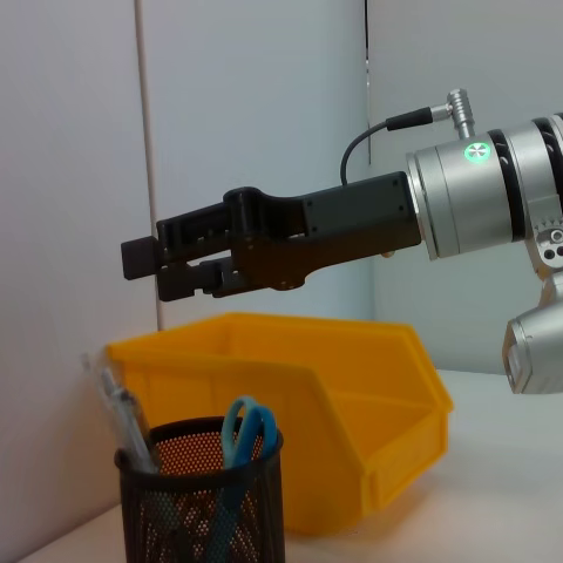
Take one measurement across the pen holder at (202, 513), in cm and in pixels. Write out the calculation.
Real size: about 7.5 cm
Opposite edges: (120, 492), (280, 489)
Apparent size = sqrt((280 - 120)^2 + (492 - 489)^2) = 160 px
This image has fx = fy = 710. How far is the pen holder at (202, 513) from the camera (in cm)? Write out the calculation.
Depth = focal length * real size / apparent size = 710 * 7.5 / 160 = 33.3 cm
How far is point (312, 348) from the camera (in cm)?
59.8
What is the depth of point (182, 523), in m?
0.33
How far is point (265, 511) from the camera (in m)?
0.35
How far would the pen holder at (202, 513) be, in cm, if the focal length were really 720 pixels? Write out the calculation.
Depth = focal length * real size / apparent size = 720 * 7.5 / 160 = 33.8 cm
